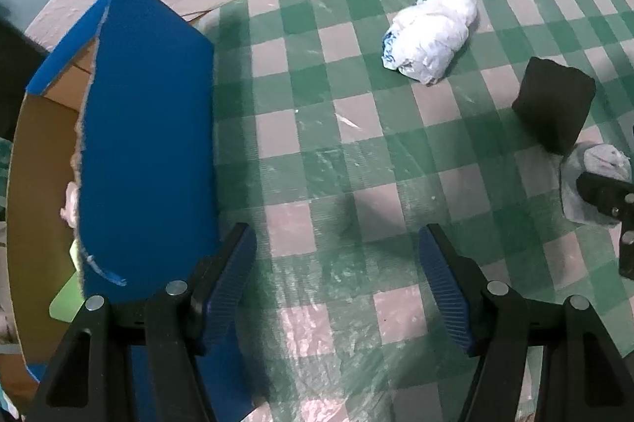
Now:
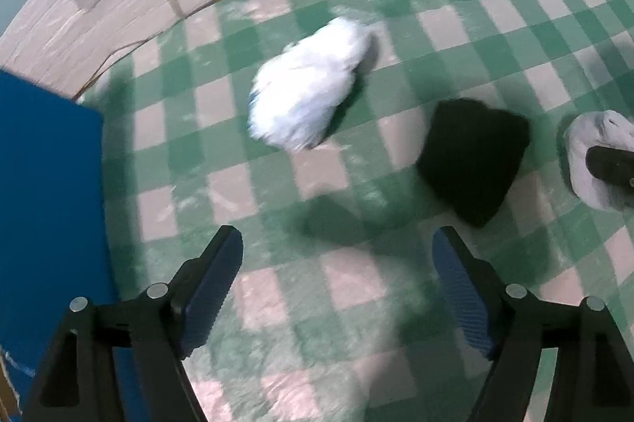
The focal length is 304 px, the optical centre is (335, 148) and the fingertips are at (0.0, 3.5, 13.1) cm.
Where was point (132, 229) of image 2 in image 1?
[248, 147]
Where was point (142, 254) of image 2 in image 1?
[256, 170]
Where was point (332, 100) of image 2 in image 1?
[455, 45]
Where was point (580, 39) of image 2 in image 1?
[624, 32]
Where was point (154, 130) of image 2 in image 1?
[276, 60]
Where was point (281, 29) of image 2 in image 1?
out of view
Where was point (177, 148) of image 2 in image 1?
[301, 77]
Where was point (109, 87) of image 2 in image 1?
[219, 22]
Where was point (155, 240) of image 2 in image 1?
[273, 157]
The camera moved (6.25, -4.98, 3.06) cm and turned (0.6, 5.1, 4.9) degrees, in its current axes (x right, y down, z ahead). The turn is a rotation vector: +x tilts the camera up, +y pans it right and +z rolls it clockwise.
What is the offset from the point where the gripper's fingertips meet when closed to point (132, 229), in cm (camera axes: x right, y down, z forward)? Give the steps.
Same point in image 1: (248, 147)
Lens distortion: too large to triangulate
Depth ≈ 17.6 cm
Right of the camera ≈ -14.5 cm
Down from the camera ≈ 5.8 cm
From the fingertips = (right, down, depth) - fingertips = (-14.5, 5.8, 17.6) - (0.0, 3.5, 13.1) = (-14.5, 2.3, 4.5) cm
Between the fingers? no
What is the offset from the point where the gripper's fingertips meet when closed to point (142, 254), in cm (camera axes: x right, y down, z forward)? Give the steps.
Same point in image 1: (256, 170)
Lens distortion: too large to triangulate
Depth ≈ 17.0 cm
Right of the camera ≈ -13.3 cm
Down from the camera ≈ 7.3 cm
From the fingertips = (right, down, depth) - fingertips = (-13.3, 7.3, 17.0) - (0.0, 3.5, 13.1) = (-13.3, 3.8, 3.9) cm
Between the fingers? no
